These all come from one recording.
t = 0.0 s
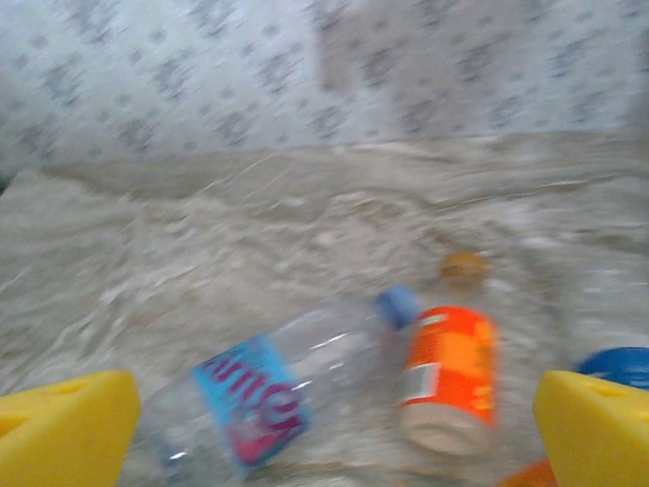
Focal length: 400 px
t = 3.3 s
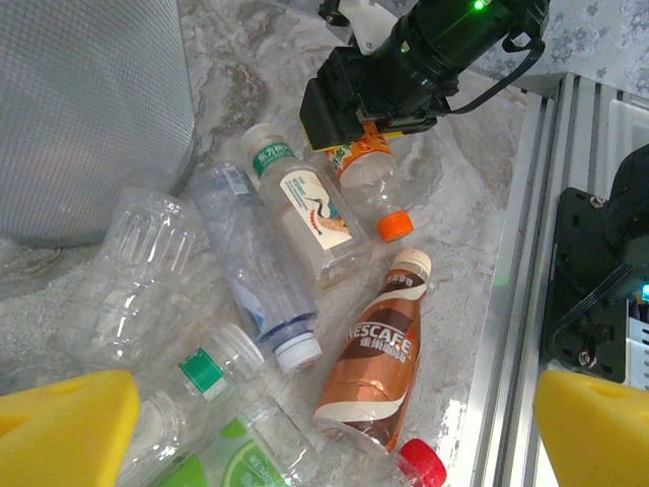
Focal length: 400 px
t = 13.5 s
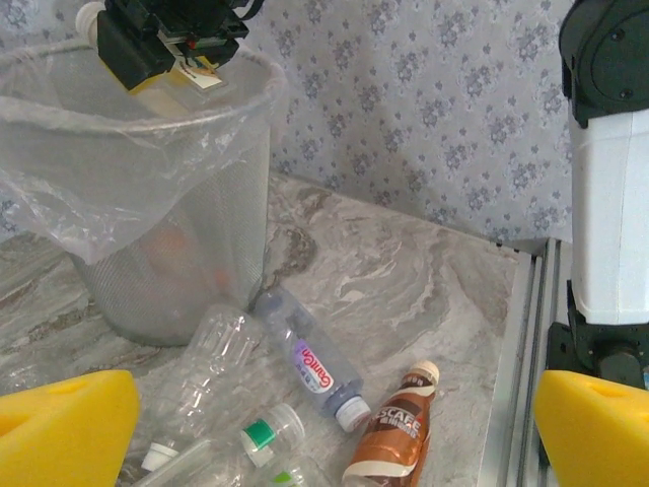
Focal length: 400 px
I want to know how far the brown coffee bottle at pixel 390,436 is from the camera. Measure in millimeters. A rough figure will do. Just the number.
341
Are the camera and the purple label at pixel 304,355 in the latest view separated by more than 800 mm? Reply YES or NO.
NO
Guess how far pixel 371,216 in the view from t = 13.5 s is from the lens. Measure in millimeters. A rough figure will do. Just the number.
706
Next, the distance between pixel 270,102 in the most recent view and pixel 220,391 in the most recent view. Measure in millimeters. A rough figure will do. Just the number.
300
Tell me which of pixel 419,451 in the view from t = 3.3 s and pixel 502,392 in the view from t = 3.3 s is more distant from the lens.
pixel 502,392 in the view from t = 3.3 s
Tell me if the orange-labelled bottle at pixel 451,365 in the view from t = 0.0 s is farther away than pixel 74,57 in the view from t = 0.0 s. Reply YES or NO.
NO
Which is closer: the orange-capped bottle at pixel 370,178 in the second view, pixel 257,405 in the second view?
pixel 257,405 in the second view
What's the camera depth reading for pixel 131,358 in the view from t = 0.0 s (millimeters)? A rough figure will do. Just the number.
313
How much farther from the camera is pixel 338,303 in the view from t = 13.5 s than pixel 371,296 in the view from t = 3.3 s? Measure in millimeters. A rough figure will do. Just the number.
185
